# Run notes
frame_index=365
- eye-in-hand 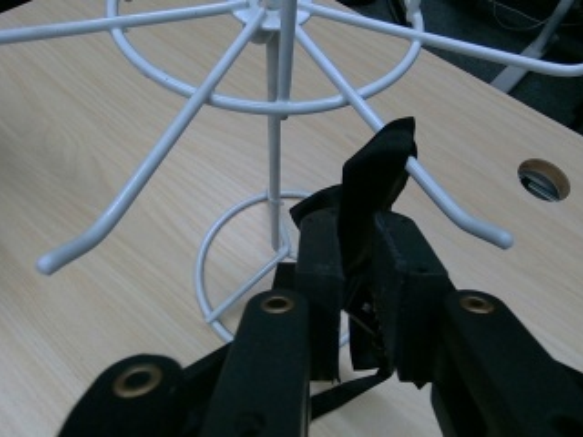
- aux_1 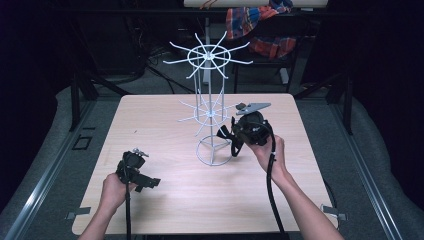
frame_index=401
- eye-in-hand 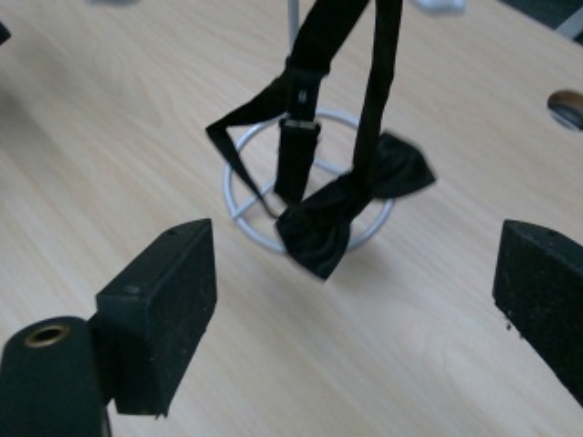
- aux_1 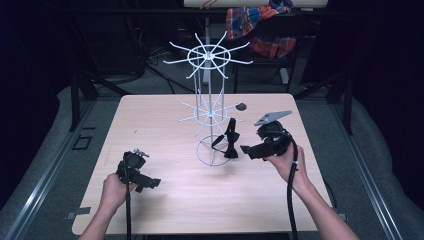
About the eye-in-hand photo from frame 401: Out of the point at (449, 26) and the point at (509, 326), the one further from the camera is the point at (449, 26).
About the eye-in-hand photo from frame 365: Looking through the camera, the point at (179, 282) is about 0.293 meters away.
